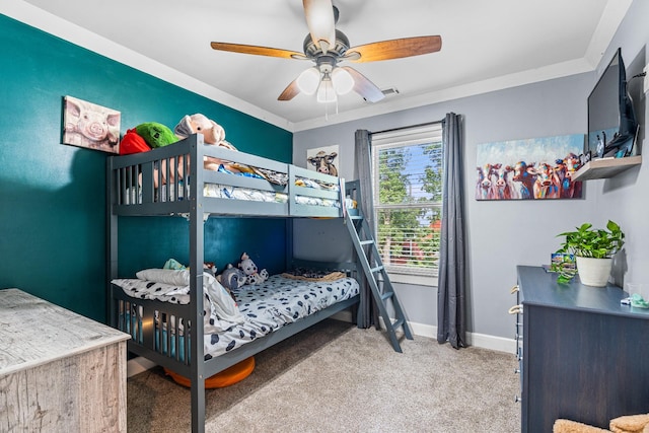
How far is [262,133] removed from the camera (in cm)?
356

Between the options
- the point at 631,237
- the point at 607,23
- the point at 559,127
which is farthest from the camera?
the point at 559,127

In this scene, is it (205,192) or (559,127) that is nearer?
(205,192)

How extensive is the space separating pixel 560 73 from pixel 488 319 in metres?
2.18

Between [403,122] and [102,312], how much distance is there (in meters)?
3.12

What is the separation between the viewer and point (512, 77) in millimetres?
2697

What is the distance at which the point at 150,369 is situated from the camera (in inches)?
95.2

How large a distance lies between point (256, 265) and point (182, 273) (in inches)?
62.1

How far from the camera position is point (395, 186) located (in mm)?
3367

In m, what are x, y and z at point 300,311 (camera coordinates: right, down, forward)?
(-0.19, 0.75, 2.44)

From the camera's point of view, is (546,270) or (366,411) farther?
(546,270)

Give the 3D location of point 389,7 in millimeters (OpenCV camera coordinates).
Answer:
(395, -1263, 1861)

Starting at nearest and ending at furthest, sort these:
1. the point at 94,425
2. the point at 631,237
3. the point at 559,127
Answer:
the point at 94,425 < the point at 631,237 < the point at 559,127

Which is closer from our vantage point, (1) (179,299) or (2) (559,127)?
(1) (179,299)

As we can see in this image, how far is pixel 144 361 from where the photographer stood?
7.88 ft

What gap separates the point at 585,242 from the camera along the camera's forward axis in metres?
1.74

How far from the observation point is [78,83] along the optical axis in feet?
6.77

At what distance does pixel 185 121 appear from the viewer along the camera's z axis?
6.51ft

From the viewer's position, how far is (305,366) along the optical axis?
2.50 metres

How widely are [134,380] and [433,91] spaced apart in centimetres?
357

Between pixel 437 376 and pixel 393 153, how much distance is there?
2.18 m

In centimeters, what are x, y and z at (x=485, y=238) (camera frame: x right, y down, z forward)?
(148, 21, 283)

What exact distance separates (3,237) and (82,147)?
70cm
